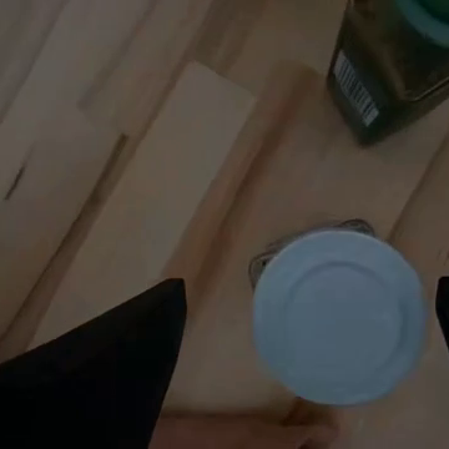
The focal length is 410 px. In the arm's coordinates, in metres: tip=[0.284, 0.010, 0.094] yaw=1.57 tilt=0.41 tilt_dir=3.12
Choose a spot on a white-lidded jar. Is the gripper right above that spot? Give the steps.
White-lidded jar: pixel (338, 316)
Going straight down, the gripper lands at: (315, 298)
Error right in the image ≈ 0.004 m
Error up in the image ≈ -0.003 m
Image right, in the arm's axes = (cos(yaw), sin(yaw)) = (cos(1.57), sin(1.57)) = (0.001, 1.000)
Image up, in the arm's axes = (-sin(yaw), cos(yaw)) = (-1.000, 0.001)
Move = error right × image right + error up × image up = 0.004 × (0.001, 1.000) + (-0.003) × (-1.000, 0.001) = (0.003, 0.004) m
New position = tip + move = (0.284, 0.010) + (0.003, 0.004) = (0.287, 0.014) m
Length of the move = √(0.003² + 0.004²) = 0.005 m
Lined up (within 0.02 m)? 0.005 < 0.02, so yes
